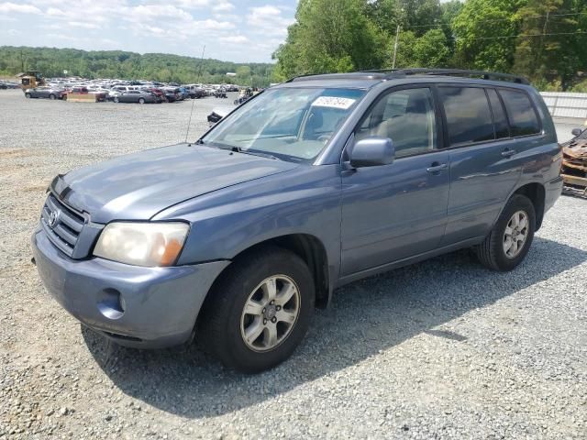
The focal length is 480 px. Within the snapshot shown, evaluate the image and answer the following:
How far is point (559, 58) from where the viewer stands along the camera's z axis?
55.2 metres

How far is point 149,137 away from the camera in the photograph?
1625 cm

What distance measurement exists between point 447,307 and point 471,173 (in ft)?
3.84

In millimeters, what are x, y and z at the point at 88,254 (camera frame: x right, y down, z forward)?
(-1132, 190, 2658)

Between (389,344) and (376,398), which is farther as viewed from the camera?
(389,344)

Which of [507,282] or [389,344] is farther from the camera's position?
[507,282]

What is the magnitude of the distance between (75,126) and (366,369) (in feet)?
61.7

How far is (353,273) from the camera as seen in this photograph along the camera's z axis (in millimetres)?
3512

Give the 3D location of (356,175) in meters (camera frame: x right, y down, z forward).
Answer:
(0.43, -0.31, 3.31)

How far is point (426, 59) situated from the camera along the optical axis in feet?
224

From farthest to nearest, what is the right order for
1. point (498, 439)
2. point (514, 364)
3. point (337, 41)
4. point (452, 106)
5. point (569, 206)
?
point (337, 41) > point (569, 206) > point (452, 106) > point (514, 364) > point (498, 439)

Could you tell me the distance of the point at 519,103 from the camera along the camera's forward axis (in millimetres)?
4852

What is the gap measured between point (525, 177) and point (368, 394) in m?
2.98

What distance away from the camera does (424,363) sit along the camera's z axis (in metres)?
3.26

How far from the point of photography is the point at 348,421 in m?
2.68

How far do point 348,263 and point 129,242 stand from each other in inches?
60.3

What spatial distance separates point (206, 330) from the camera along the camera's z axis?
9.18ft

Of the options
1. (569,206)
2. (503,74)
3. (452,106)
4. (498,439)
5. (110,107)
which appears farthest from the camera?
(110,107)

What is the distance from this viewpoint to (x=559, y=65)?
55.7 meters

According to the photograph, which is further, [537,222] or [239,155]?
[537,222]

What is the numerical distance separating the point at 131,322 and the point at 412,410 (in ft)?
5.45

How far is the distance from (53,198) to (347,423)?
239 centimetres

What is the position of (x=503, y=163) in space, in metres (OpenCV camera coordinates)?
(1.94, -0.52, 4.46)
